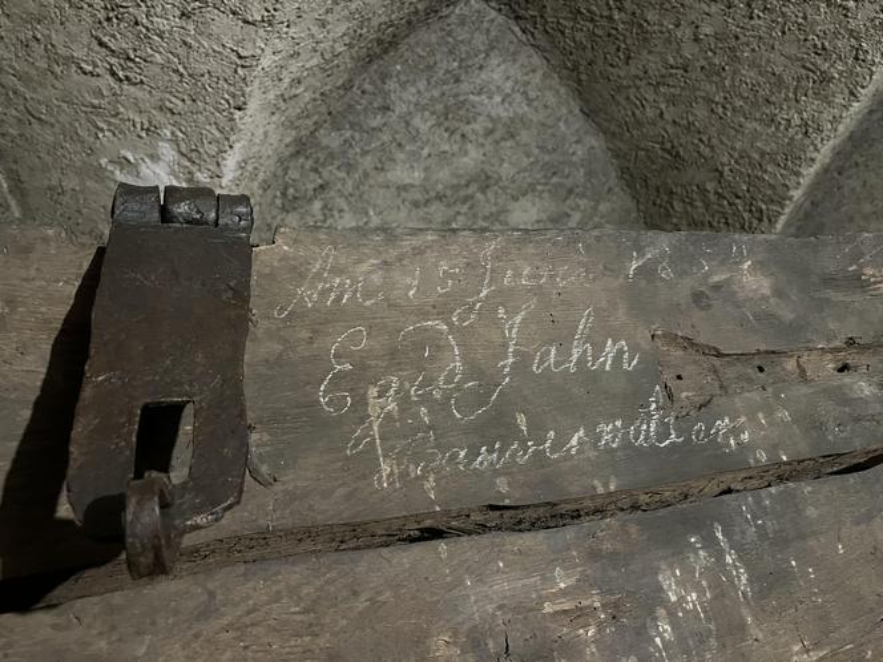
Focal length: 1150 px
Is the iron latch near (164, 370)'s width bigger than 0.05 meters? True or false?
true
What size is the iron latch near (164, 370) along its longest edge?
0.165 meters
